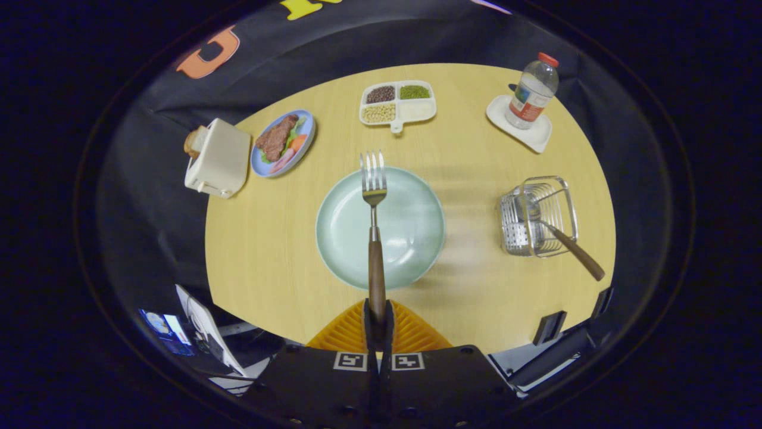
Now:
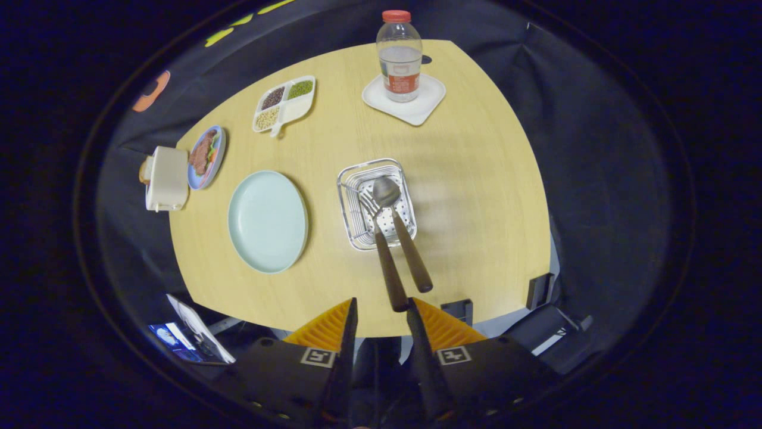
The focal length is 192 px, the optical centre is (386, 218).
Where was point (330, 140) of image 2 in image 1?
[462, 151]
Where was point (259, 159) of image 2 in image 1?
[367, 154]
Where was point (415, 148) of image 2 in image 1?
[537, 173]
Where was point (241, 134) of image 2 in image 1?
[337, 125]
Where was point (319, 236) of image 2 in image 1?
[449, 248]
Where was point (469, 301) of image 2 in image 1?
[561, 314]
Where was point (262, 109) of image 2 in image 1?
[368, 102]
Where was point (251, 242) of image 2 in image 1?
[345, 248]
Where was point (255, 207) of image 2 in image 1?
[361, 207]
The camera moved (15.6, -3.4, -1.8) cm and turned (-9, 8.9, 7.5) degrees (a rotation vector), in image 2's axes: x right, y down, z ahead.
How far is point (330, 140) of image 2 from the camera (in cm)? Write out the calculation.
Same point in image 1: (462, 151)
Lens distortion: too large to triangulate
Estimated depth ≈ 28.9 cm
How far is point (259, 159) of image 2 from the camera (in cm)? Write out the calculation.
Same point in image 1: (367, 154)
Lens distortion: too large to triangulate
Estimated depth ≈ 30.7 cm
